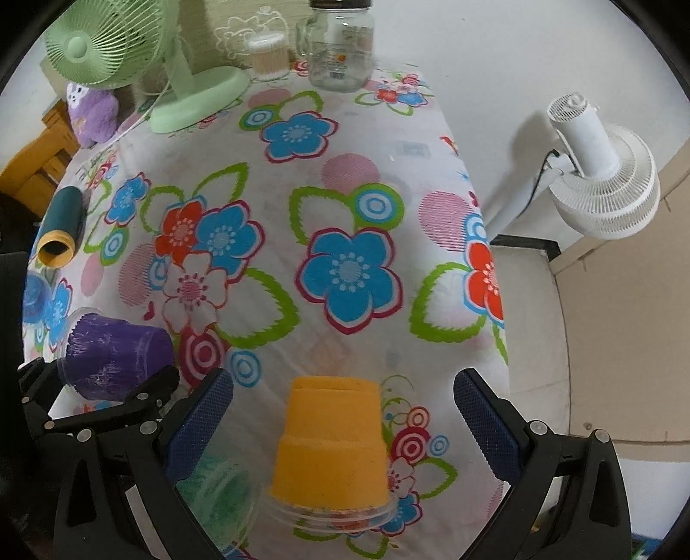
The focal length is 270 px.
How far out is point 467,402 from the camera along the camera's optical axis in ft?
0.325

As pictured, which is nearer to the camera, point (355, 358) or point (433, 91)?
point (355, 358)

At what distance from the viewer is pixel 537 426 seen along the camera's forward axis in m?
0.063

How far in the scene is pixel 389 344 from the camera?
7.29 inches

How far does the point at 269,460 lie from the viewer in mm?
159

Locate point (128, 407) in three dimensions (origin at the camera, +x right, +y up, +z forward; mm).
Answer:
(-112, -59, 94)

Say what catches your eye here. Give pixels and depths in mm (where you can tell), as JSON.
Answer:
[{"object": "orange cup", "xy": [329, 442], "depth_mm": 116}, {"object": "white fan", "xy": [603, 182]}, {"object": "green fan", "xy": [130, 54]}, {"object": "glass jar", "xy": [340, 48]}]

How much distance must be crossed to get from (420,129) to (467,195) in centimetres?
10.2

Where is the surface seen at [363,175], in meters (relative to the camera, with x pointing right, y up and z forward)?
(0.019, 0.111, 0.230)

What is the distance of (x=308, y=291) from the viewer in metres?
0.196

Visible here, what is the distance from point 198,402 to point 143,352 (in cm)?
8.6

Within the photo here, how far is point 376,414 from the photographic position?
0.133 m

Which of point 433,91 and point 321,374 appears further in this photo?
point 433,91

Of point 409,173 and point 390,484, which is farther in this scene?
point 409,173

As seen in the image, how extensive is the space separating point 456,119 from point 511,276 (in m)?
0.813

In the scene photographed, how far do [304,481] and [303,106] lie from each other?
36.4 cm

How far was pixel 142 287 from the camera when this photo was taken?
0.647 feet

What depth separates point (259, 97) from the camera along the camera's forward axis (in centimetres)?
27.7
